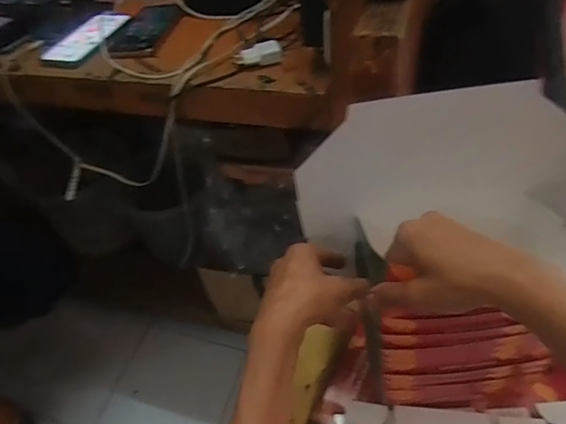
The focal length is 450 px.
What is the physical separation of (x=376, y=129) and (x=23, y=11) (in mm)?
815

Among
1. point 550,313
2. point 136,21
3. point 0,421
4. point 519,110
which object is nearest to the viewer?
point 550,313

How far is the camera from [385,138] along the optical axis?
0.455m

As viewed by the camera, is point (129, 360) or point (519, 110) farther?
point (129, 360)

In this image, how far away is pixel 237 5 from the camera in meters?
0.752

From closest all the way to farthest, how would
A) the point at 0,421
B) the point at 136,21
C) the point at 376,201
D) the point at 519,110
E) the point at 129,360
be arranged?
1. the point at 519,110
2. the point at 376,201
3. the point at 136,21
4. the point at 0,421
5. the point at 129,360

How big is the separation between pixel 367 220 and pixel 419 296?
0.501 feet

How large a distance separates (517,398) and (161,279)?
97.4 centimetres

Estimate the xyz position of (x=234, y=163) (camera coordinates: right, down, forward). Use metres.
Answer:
(-0.114, -0.114, 1.069)

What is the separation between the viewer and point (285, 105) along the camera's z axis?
23.49 inches

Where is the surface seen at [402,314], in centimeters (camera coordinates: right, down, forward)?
(10.9, 9.4, 41.2)

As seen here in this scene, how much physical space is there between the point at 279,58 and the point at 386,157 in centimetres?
25.1

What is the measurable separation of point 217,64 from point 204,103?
62 millimetres

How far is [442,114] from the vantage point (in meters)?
0.440

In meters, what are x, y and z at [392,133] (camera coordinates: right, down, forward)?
(0.110, -0.079, 0.453)

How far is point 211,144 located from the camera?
1.038 m

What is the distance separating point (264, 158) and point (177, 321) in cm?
53.7

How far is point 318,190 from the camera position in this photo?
1.549 feet

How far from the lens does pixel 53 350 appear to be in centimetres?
123.1

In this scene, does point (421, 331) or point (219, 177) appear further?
point (219, 177)

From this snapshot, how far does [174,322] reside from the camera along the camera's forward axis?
49.14 inches

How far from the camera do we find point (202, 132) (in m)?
1.021

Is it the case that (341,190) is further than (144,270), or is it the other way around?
(144,270)
